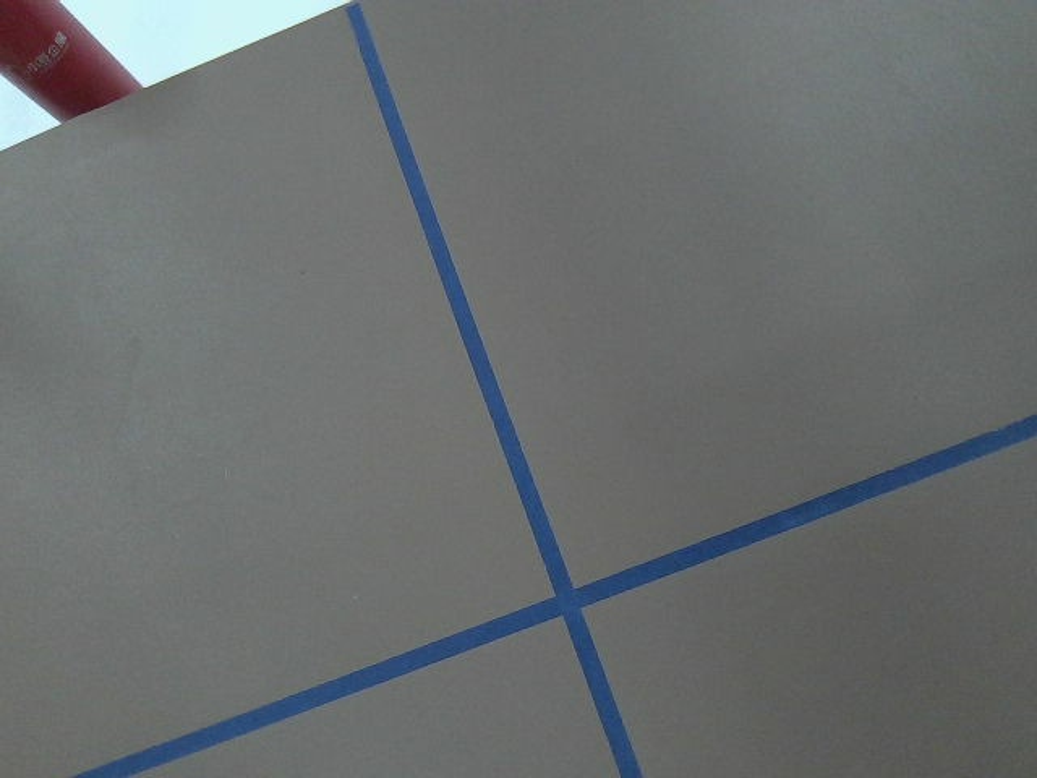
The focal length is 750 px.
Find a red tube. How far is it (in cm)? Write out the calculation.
Pixel: (52, 57)
Endpoints: (23, 90), (85, 28)
Size in the image = √((85 - 23)² + (90 - 28)²) = 88 px
Physical size ≈ 6.0 cm
Distance = focal length · physical size / size in the image = 750 · 6.0 / 88 = 51.1 cm
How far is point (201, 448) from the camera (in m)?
0.437
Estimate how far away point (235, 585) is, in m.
0.416
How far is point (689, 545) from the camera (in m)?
0.389
